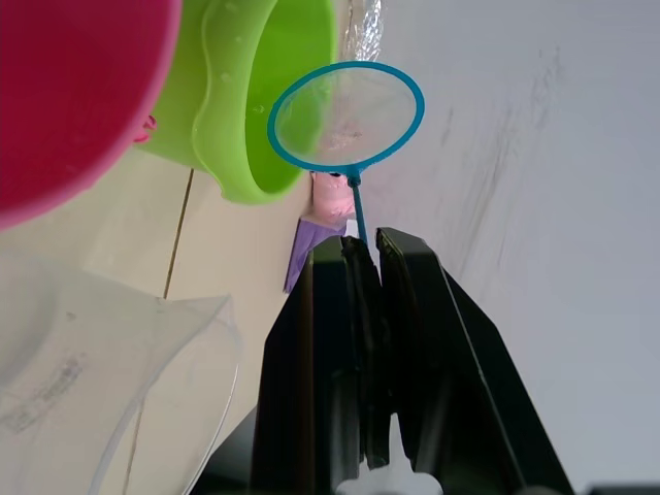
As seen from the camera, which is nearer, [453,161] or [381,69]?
[381,69]

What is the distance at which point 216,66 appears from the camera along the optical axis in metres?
0.15

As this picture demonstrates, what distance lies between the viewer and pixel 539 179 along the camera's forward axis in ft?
1.99

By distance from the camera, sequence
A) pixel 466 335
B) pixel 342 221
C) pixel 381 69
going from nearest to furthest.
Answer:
pixel 466 335 < pixel 381 69 < pixel 342 221

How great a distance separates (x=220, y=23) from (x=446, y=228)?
56.1 centimetres

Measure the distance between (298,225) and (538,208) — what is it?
0.37m

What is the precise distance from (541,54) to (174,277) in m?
0.60

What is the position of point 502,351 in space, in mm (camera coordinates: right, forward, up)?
(26, 62, -17)

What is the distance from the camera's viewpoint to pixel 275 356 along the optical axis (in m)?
0.06

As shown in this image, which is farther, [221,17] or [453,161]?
[453,161]

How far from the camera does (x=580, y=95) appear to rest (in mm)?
579

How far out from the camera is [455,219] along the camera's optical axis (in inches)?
25.64

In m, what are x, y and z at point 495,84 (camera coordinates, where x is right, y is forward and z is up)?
(0.249, 0.611, 0.242)

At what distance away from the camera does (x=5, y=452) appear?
0.14m

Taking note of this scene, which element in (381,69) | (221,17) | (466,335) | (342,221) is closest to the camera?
(466,335)

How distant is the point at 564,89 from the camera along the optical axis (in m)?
0.58

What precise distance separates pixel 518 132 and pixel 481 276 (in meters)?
0.23

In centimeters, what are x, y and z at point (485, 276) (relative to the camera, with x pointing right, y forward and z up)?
(24.6, 64.7, -5.5)

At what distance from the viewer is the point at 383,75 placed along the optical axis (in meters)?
0.20

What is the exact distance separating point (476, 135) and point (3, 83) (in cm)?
61.1

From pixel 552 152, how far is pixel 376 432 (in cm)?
64.2

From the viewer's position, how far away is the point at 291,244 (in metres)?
0.51

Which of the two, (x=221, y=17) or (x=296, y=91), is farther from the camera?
(x=296, y=91)
